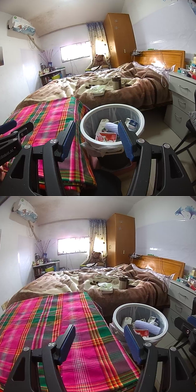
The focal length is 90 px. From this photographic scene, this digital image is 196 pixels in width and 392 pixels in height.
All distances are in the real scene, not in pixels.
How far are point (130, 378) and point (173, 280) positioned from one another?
109.5 cm

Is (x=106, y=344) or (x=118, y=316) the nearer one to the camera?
(x=106, y=344)

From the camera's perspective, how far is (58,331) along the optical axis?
27.5 cm

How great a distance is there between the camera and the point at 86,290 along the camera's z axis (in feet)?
2.533

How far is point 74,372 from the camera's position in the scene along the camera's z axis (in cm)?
14.8

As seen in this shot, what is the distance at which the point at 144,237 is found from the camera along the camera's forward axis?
161.4 cm

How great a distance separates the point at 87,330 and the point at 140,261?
1.947 m

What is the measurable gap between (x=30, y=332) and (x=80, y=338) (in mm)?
200

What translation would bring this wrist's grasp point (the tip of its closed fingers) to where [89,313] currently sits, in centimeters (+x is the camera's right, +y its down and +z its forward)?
(-4.0, 3.3, 24.9)

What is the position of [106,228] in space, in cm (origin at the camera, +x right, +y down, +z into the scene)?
(22.9, -198.0, 230.7)

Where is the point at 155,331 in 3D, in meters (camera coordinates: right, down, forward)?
(0.218, 0.139, 0.278)

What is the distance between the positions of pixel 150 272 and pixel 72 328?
1239mm

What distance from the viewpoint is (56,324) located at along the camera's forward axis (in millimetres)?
307

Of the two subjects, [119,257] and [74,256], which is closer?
[119,257]

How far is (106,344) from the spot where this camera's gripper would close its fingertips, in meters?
0.141

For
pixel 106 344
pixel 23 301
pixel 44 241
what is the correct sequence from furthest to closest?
1. pixel 44 241
2. pixel 23 301
3. pixel 106 344

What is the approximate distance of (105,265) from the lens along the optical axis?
2722 mm

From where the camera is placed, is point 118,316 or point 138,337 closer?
point 138,337

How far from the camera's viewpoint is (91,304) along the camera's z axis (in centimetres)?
44.4

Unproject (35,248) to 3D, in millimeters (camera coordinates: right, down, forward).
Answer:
(-1802, -1359, 2001)

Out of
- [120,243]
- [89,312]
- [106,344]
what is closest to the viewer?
[106,344]

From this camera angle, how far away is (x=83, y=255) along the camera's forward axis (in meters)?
2.606

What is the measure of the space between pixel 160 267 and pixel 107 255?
1.644 m

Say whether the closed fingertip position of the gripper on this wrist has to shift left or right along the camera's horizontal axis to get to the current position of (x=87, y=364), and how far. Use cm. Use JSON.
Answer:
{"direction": "left", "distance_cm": 3.0}

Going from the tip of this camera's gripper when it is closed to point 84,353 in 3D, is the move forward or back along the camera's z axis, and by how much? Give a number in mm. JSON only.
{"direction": "forward", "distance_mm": 75}

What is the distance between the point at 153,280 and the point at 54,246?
105.53 inches

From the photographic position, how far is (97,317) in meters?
0.347
